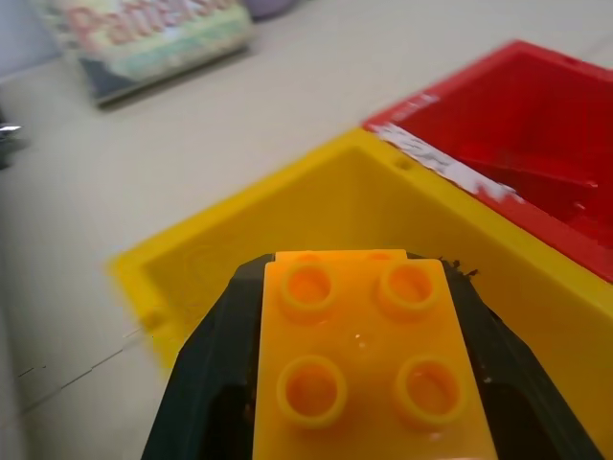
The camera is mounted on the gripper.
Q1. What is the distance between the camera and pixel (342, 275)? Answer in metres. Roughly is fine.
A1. 0.07

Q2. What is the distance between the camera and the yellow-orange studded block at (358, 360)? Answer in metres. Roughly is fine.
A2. 0.06

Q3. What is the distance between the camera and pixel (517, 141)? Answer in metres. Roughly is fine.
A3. 0.23

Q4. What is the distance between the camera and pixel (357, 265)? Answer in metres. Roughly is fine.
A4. 0.07

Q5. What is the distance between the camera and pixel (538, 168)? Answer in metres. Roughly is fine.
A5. 0.21

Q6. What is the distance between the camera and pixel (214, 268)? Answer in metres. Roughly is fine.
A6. 0.15

